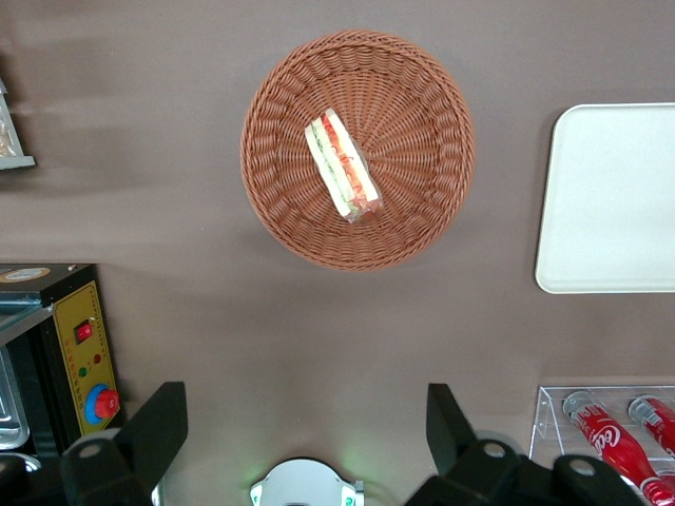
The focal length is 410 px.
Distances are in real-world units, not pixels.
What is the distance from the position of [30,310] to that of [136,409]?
0.279 metres

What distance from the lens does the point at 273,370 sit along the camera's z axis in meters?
0.667

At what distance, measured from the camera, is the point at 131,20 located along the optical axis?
520mm

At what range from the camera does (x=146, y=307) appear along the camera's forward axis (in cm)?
63.9

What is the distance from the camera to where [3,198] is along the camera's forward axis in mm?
593

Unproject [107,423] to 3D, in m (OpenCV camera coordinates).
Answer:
(-0.365, 0.258, 0.635)

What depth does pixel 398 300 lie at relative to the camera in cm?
62.6

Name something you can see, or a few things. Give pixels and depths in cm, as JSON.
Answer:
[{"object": "red button", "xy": [97, 358], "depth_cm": 61.6}, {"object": "cream tray", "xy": [612, 201], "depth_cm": 57.1}, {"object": "round reddish-brown wicker basket", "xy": [422, 138], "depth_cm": 54.1}, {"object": "sandwich", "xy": [342, 167], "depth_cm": 47.5}]

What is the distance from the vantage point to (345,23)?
0.516 metres

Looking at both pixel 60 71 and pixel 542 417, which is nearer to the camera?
pixel 60 71

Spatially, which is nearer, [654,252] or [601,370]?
[654,252]

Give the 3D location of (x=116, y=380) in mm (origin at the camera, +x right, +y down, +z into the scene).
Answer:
(-374, 203, 679)

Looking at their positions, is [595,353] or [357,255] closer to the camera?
[357,255]

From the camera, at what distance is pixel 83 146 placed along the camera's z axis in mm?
568

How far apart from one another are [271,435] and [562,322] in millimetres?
514

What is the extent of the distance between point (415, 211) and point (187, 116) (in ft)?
1.104

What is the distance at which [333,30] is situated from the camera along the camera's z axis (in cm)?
51.9

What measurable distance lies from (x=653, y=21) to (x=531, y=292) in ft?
1.232
